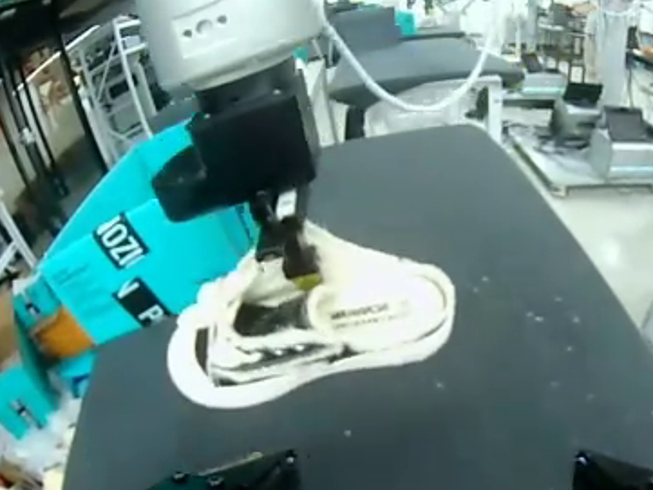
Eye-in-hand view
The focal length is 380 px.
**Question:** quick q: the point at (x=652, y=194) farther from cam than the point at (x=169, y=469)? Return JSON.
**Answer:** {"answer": true}

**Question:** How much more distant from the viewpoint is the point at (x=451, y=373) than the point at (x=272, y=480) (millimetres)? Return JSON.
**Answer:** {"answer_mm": 225}

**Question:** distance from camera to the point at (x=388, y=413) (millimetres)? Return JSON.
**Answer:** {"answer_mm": 294}

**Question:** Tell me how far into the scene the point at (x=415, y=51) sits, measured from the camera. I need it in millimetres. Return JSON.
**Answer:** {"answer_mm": 1747}

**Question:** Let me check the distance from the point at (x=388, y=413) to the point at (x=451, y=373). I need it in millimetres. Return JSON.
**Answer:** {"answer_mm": 67}

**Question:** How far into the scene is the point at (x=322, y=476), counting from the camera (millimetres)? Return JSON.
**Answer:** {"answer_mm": 266}

